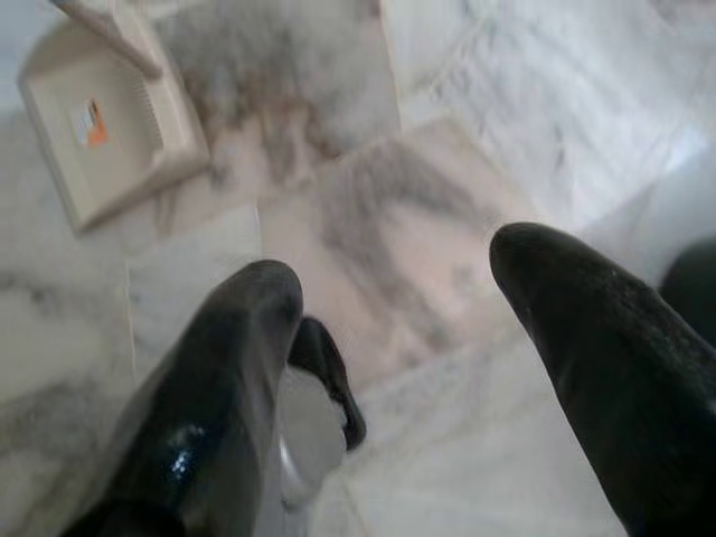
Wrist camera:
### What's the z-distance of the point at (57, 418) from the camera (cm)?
65.4 cm.

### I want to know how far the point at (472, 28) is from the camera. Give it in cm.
64.5 cm.

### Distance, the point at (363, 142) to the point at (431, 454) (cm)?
44.7 cm.

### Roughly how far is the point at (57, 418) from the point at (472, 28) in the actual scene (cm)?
82.3 cm.

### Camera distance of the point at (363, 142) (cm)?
64.5 cm.

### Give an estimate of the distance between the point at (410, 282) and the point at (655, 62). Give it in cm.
46.6 cm.

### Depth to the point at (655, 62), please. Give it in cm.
63.7 cm.

